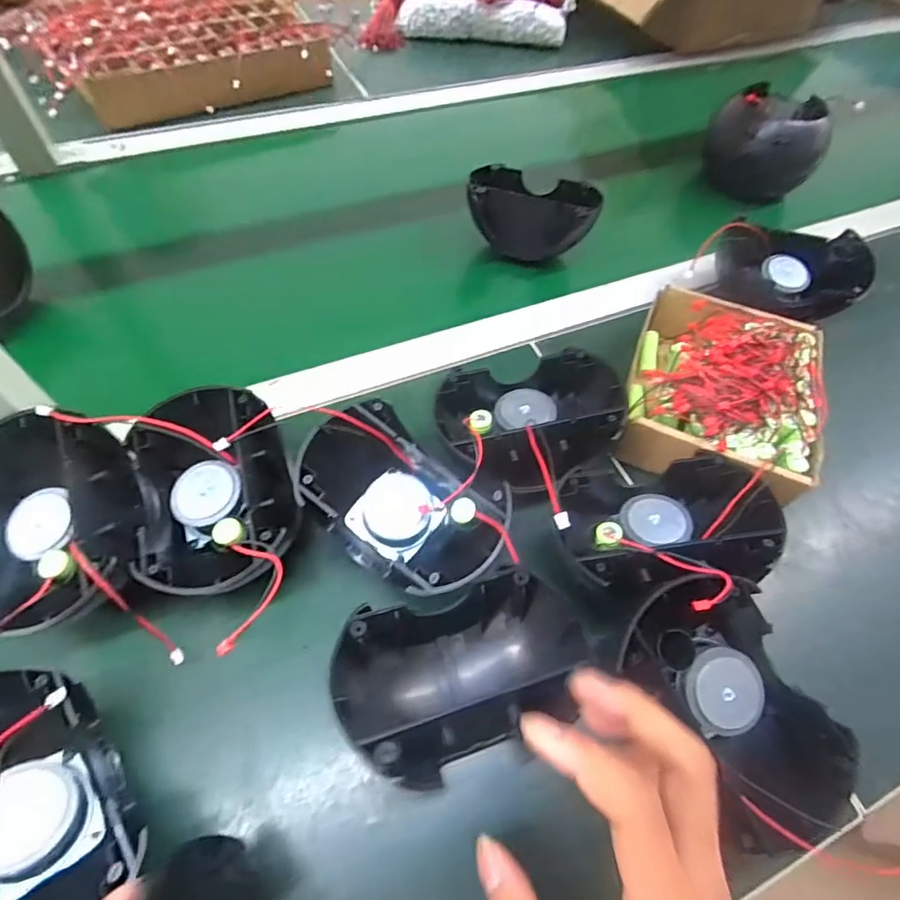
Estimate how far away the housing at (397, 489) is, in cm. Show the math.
Opposite edges: (308, 438), (494, 568)
Actual span ≈ 14.6 cm
Apparent span = √((494 − 308)² + (568 − 438)²) = 227 px
Focal length ≈ 530 px
Depth = focal length × actual span ÷ apparent span = 530 × 14.6 ÷ 227 = 34.1 cm
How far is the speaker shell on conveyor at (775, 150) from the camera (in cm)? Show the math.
Opposite edges: (703, 143), (830, 143)
Actual span ≈ 15.7 cm
Apparent span = 830 − 703 = 127 px
Depth = focal length × actual span ÷ apparent span = 530 × 15.7 ÷ 127 = 65.5 cm
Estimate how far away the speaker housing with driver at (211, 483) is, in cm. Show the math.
Opposite edges: (213, 387), (213, 595)
Actual span ≈ 13.3 cm
Apparent span = 595 − 387 = 208 px
Depth = focal length × actual span ÷ apparent span = 530 × 13.3 ÷ 208 = 33.9 cm
